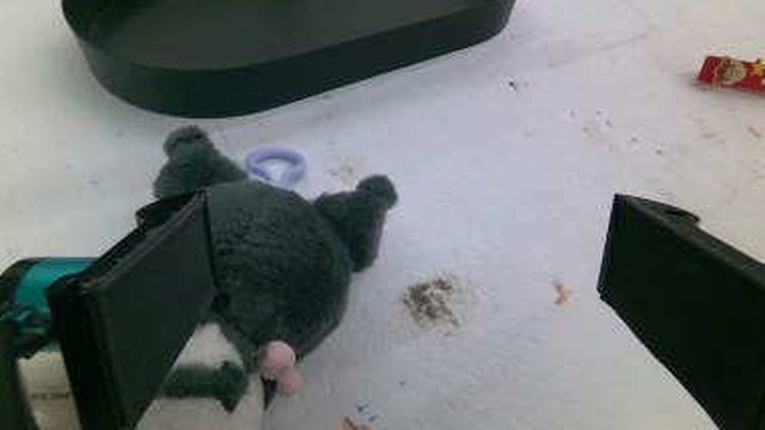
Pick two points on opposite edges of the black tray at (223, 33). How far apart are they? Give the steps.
True size ≈ 25.8 cm
Opposite edges: (75, 32), (496, 32)
Apparent size = 496 - 75 = 421 px
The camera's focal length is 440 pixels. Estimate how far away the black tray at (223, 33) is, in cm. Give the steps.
Depth = focal length × true size / apparent size = 440 × 25.8 / 421 = 27.0 cm
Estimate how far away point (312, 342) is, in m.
0.132
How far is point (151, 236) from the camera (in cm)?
7.1
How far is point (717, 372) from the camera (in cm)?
6.9
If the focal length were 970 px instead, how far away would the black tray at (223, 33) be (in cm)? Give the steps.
Depth = focal length × true size / apparent size = 970 × 25.8 / 421 = 59.4 cm
